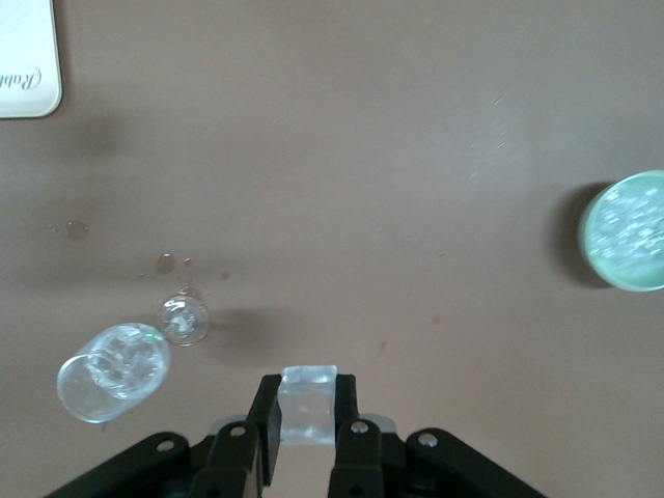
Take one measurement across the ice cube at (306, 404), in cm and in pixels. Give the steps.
Physical size ≈ 3.1 cm
Edges: (305, 445), (307, 365)
Size in the image = √((307 − 305)² + (445 − 365)²) = 80 px
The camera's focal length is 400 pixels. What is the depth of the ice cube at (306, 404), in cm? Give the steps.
Distance = focal length × physical size ÷ size in the image = 400 × 3.1 ÷ 80 = 15.5 cm
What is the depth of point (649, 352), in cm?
52.0
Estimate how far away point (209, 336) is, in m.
0.539
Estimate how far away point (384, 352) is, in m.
0.533
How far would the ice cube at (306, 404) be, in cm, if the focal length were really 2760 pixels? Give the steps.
Distance = focal length × physical size ÷ size in the image = 2760 × 3.1 ÷ 80 = 107.0 cm
